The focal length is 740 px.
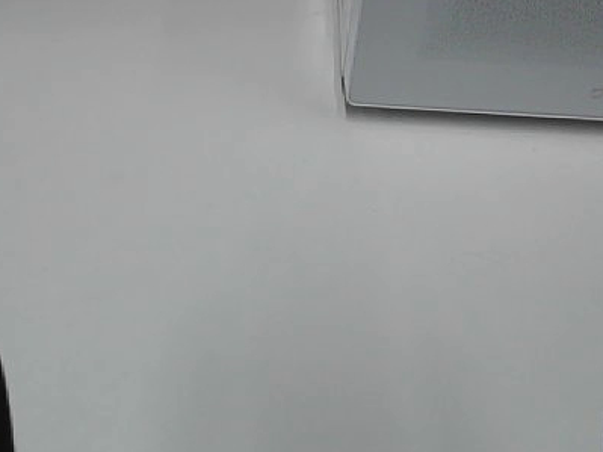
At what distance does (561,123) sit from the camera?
20.44 inches

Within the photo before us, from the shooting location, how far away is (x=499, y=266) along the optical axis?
435 mm

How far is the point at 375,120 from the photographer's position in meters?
0.516

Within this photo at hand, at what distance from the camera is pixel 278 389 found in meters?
0.382

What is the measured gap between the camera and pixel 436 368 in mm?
394

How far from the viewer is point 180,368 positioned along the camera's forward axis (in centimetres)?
38.8

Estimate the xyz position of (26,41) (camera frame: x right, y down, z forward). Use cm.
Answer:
(-20.5, -13.8, 56.1)

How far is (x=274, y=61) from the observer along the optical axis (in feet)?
1.827

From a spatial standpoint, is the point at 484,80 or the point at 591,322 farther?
the point at 484,80

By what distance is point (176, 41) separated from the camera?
568 mm

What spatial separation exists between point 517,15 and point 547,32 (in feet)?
0.079

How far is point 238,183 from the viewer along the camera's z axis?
1.555ft

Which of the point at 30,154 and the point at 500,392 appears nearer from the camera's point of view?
the point at 500,392

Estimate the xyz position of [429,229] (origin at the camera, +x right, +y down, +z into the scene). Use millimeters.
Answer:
(78, 2, 454)

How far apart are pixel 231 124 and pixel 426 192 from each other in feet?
0.466

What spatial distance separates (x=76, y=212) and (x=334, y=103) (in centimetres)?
19.3

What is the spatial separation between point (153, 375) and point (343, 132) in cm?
21.4

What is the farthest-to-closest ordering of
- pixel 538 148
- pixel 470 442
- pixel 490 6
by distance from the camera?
pixel 538 148 > pixel 490 6 > pixel 470 442

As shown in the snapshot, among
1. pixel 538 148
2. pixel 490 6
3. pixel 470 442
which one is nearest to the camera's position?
pixel 470 442

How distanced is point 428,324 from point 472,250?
2.30 inches

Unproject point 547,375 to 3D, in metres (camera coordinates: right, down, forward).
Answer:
(0.128, 0.078, 0.390)

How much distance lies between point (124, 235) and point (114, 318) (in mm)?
59

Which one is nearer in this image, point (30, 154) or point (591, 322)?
point (591, 322)
